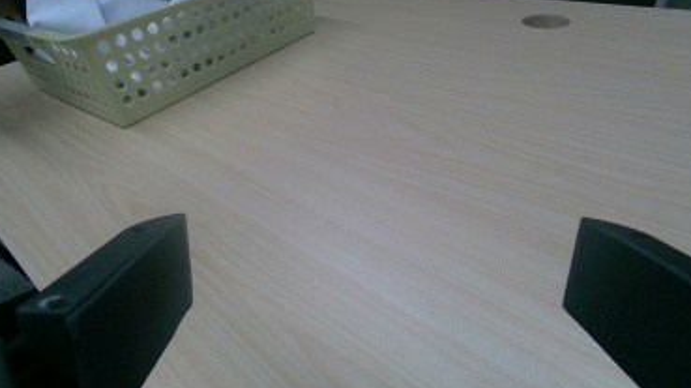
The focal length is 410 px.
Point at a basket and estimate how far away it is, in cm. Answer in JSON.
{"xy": [120, 70], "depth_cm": 33.7}
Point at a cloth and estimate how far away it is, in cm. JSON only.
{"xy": [68, 10], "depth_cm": 36.4}
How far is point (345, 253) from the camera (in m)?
0.220
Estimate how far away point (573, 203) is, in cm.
22.8
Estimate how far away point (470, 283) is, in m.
0.195
